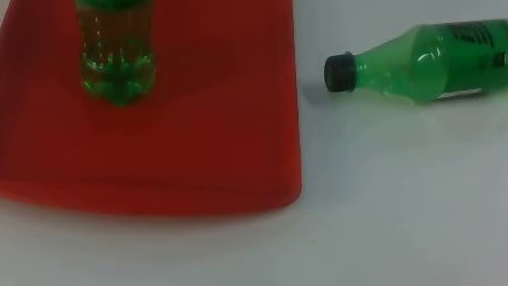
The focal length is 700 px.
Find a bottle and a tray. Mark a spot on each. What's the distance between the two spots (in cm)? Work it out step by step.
Bottle: pixel (438, 61), depth ~ 54.2 cm
Tray: pixel (209, 147), depth ~ 54.1 cm
Difference in the image plane ~ 18.7 cm
Depth difference = 54.2 - 54.1 = 0.1 cm
Distance = sqrt(difference in the image plane**2 + depth difference**2) = sqrt(18.7**2 + 0.1**2) = 18.7 cm
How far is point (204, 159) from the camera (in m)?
0.53
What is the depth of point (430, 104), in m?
0.58
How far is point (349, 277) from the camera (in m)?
0.47
